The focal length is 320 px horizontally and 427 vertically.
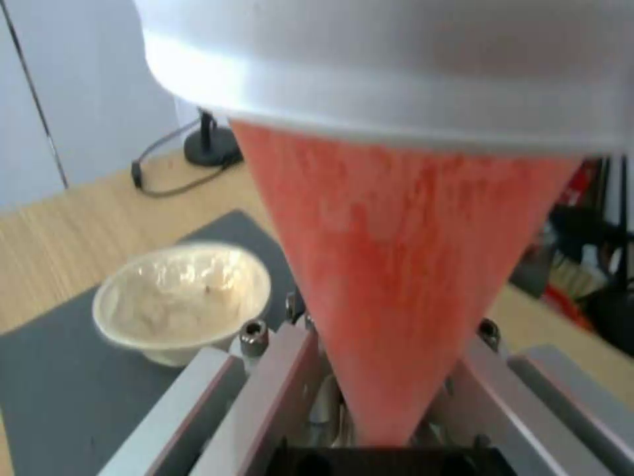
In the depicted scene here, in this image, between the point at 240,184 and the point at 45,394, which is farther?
the point at 240,184

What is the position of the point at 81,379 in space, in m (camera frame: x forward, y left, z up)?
(0.400, 0.297, -0.134)

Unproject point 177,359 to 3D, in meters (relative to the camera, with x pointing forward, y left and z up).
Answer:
(0.379, 0.167, -0.109)

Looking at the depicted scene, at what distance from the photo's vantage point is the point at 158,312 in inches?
17.01

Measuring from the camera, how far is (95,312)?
378 millimetres

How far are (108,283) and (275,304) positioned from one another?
224 mm

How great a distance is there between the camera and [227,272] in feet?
1.507

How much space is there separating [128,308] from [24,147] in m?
0.804

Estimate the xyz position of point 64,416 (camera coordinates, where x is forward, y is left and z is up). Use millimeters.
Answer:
(369, 294, -157)

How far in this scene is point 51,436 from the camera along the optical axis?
1.164 feet

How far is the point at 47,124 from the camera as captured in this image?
920 millimetres

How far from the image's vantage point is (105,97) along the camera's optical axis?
101.4cm

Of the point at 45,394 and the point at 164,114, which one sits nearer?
the point at 45,394

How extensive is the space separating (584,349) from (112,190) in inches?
34.76

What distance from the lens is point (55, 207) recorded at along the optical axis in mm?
637

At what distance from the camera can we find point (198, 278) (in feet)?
1.514

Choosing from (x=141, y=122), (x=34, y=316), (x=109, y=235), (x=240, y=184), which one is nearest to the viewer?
(x=34, y=316)

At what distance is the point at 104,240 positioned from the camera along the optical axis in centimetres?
57.8

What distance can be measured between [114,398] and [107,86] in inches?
35.68

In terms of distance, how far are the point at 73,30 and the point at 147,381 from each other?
0.901 meters

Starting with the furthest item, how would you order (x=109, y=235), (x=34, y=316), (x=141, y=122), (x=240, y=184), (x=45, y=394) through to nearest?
1. (x=141, y=122)
2. (x=240, y=184)
3. (x=109, y=235)
4. (x=34, y=316)
5. (x=45, y=394)

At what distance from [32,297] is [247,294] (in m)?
0.343

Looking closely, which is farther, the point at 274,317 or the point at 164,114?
the point at 164,114
